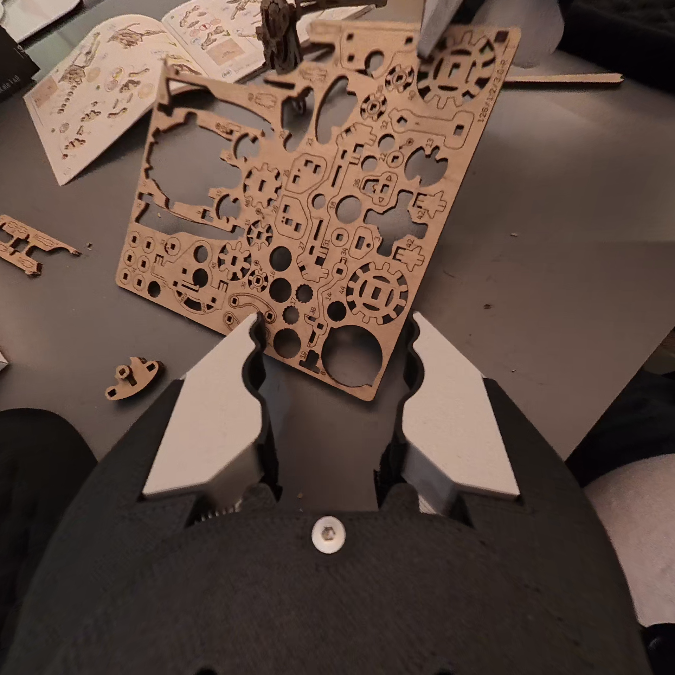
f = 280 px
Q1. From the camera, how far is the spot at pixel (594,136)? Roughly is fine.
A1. 7 inches from the camera.

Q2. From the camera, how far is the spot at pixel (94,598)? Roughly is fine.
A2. 2 inches from the camera.

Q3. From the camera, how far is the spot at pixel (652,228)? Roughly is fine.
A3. 6 inches from the camera.

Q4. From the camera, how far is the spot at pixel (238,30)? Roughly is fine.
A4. 10 inches from the camera.

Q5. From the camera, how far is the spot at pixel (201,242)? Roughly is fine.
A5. 6 inches from the camera.

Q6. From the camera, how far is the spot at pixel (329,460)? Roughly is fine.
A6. 5 inches from the camera.

